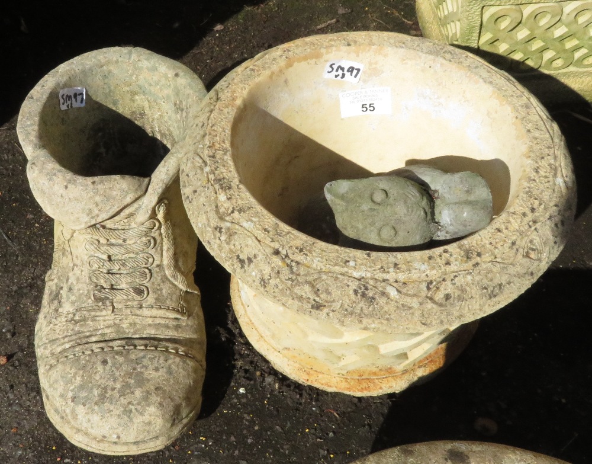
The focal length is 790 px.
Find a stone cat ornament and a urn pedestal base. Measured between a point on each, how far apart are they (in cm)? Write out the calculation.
Stone cat ornament: pixel (409, 206), depth ≈ 68.0 cm
Urn pedestal base: pixel (344, 348), depth ≈ 74.3 cm
Offset across the image ≈ 14.2 cm
Depth offset = 74.3 - 68.0 = 6.3 cm
Total distance = sqrt(offset across the image^2 + depth offset^2) = sqrt(14.2^2 + 6.3^2) = 15.5 cm
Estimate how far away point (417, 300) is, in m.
0.600
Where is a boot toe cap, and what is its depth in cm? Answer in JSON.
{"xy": [123, 399], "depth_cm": 72.7}
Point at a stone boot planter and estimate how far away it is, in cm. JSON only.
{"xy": [118, 249], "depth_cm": 78.1}
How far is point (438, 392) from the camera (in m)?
0.847
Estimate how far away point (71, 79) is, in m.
0.811
